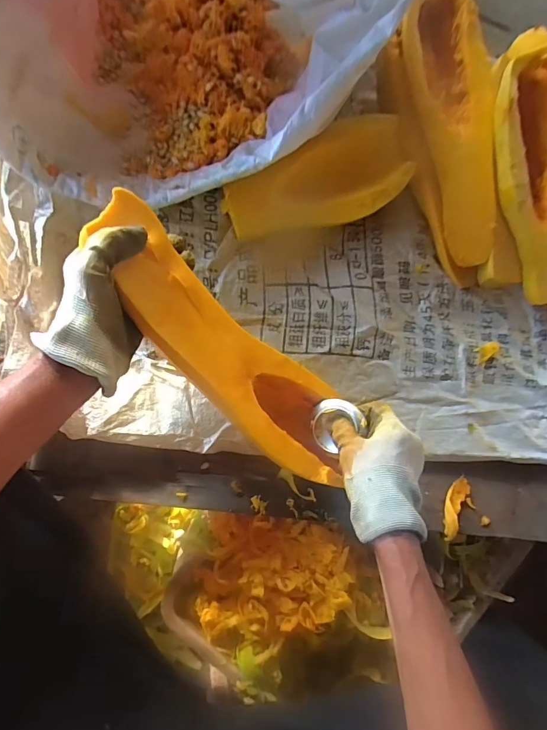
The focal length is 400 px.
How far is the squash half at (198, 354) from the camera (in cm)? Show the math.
Edges: (82, 228), (341, 487)
True size ≈ 34.6 cm
Apparent size = √((341 - 82)² + (487 - 228)²) = 366 px
Distance = focal length · true size / apparent size = 400 · 34.6 / 366 = 37.8 cm
